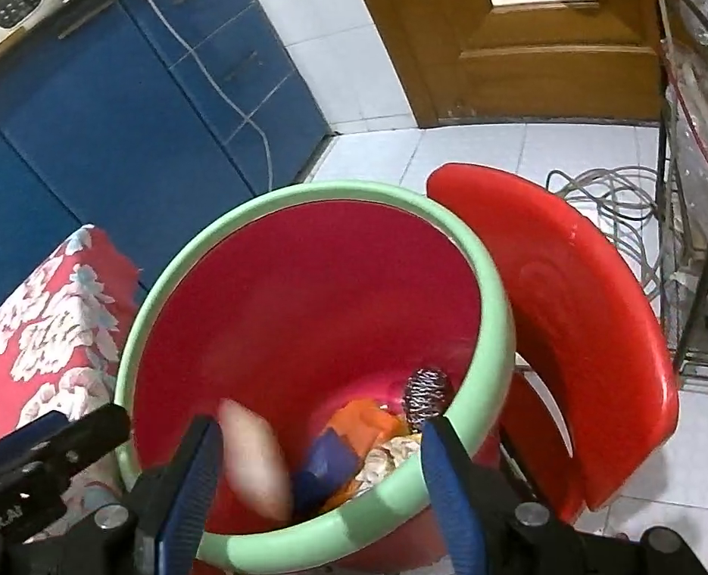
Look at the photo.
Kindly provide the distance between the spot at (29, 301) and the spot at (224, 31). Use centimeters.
89.8 centimeters

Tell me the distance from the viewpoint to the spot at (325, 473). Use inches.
14.7 inches

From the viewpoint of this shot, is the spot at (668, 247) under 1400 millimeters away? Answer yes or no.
yes

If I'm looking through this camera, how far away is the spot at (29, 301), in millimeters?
388 millimeters

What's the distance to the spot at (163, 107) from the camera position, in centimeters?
89.7 centimeters

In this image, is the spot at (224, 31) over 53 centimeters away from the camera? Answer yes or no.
yes

